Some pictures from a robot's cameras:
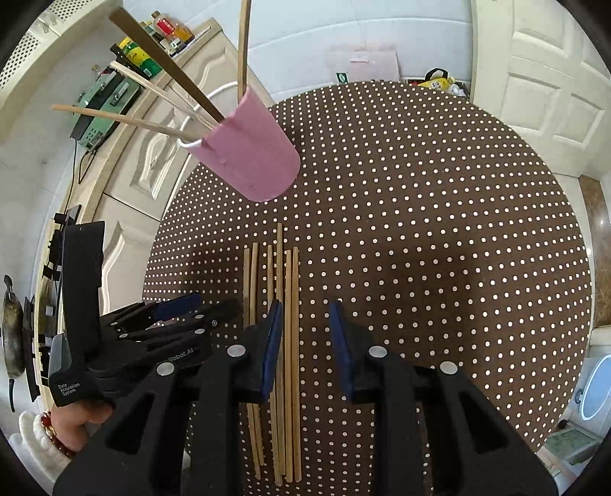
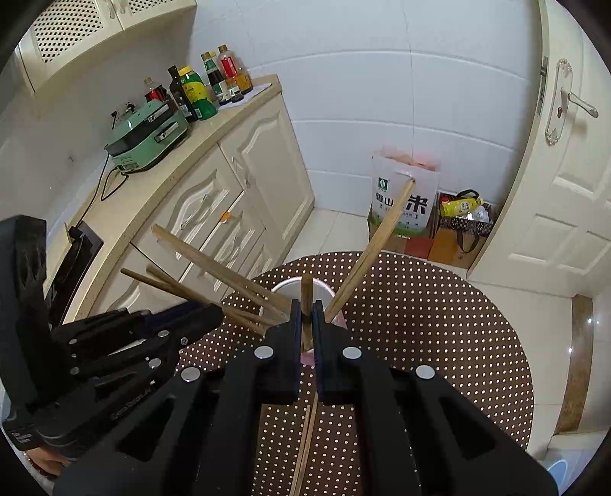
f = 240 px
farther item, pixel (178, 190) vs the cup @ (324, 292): pixel (178, 190)
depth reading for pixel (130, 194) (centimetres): 54.7
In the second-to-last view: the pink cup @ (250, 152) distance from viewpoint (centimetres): 17.9
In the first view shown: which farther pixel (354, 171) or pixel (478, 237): pixel (354, 171)
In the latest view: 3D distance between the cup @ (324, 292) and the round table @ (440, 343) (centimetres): 17.3
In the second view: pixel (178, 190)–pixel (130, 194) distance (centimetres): 17.5
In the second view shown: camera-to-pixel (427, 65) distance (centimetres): 49.1
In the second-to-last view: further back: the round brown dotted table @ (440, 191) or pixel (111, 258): pixel (111, 258)
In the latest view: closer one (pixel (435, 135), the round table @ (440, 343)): round table @ (440, 343)
